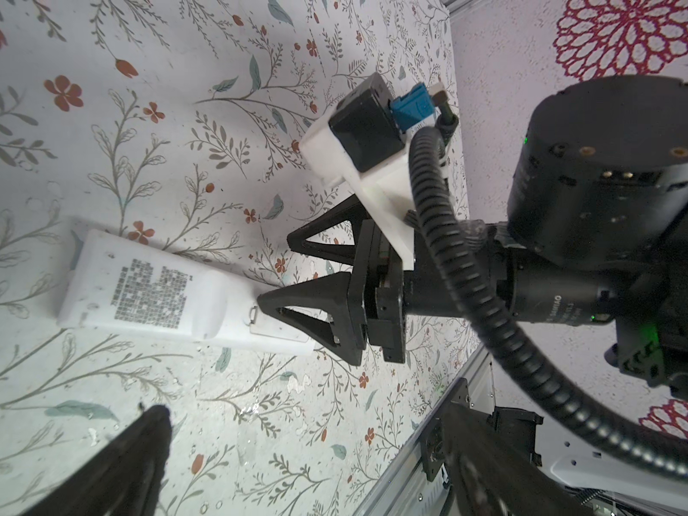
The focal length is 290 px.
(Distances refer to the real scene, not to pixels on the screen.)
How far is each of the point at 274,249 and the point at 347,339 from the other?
0.109 meters

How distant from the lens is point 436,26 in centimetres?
59.8

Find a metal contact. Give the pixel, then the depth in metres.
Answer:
(253,313), 0.208 metres

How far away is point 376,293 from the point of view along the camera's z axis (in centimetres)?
15.9

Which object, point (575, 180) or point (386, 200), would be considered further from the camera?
point (386, 200)

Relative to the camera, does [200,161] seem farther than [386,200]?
Yes

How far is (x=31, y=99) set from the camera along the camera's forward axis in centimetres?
12.9

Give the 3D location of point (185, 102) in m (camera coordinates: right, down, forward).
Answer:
(-0.114, -0.104, 0.193)

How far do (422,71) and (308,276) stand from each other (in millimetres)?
449

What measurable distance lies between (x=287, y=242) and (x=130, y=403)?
158mm

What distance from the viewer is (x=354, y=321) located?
0.167 m

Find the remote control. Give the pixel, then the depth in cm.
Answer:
[145, 286], 15.4 cm

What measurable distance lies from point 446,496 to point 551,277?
0.515 meters

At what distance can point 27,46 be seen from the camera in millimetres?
129

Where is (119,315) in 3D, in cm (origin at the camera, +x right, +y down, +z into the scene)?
(-12.2, 3.0, 14.4)

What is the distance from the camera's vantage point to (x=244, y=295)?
20.3 cm

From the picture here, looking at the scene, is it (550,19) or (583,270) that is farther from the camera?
(550,19)

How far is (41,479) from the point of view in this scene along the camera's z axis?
0.418 feet

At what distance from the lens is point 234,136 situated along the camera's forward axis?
224mm
